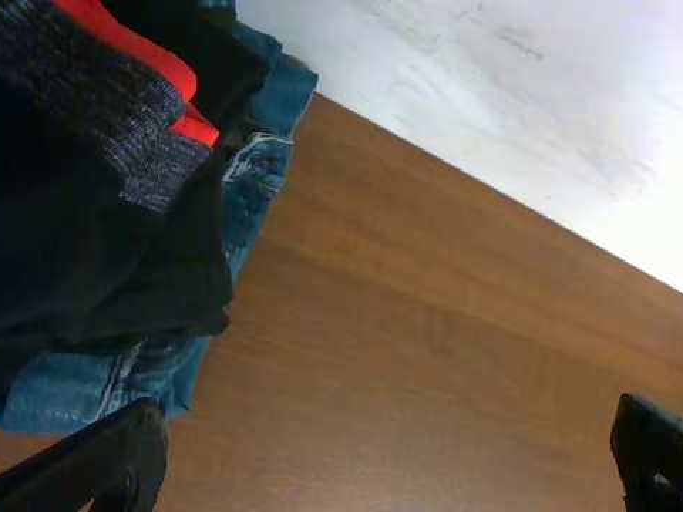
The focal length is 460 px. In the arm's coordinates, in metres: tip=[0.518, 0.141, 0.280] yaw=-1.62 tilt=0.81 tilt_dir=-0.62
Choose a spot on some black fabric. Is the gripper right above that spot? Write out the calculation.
Black fabric: at (50, 241)
Going straight down, the gripper lands at: (199, 369)
Gap right in the image ≈ -0.074 m
Gap up in the image ≈ 0.048 m
Image right, in the arm's axes = (cos(yaw), sin(yaw)) = (cos(-1.62), sin(-1.62)) = (-0.049, -0.999)
Image up, in the arm's axes = (-sin(yaw), cos(yaw)) = (0.999, -0.049)
Move = gap right * image right + gap up * image up = -0.074 * (-0.049, -0.999) + 0.048 * (0.999, -0.049) = (0.052, 0.072) m
Target = tip + move = (0.518, 0.141) + (0.052, 0.072) = (0.570, 0.213) m
Distance to move = sqrt(0.052^2 + 0.072^2) = 0.089 m
Lined up (within 0.02 m)? 0.089 >= 0.02, so no
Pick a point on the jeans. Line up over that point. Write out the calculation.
Jeans: at (242, 187)
Going straight down, the gripper lands at: (199, 369)
Gap right in the image ≈ 0.010 m
Gap up in the image ≈ 0.122 m
Image right, in the arm's axes = (cos(yaw), sin(yaw)) = (cos(-1.62), sin(-1.62)) = (-0.049, -0.999)
Image up, in the arm's axes = (-sin(yaw), cos(yaw)) = (0.999, -0.049)
Move = gap right * image right + gap up * image up = 0.010 * (-0.049, -0.999) + 0.122 * (0.999, -0.049) = (0.121, -0.016) m
Target = tip + move = (0.518, 0.141) + (0.121, -0.016) = (0.639, 0.125) m
Distance to move = sqrt(0.121^2 + (-0.016)^2) = 0.122 m
Already lined up (within 0.02 m)? 0.122 >= 0.02, so no
